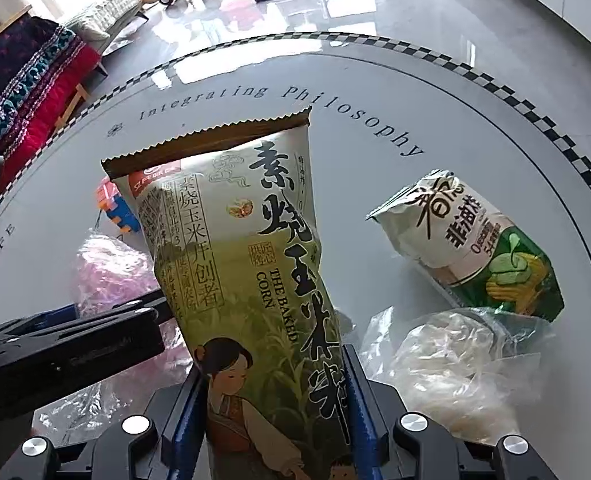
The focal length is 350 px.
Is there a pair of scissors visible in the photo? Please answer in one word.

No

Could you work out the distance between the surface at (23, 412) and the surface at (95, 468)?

I'd say 54 mm.

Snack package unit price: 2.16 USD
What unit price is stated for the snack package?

2.16 USD

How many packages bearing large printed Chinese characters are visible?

There are two packages bearing large printed Chinese characters.

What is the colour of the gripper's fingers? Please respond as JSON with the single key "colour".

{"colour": "black"}

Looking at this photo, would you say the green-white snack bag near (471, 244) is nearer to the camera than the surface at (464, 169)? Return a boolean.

True

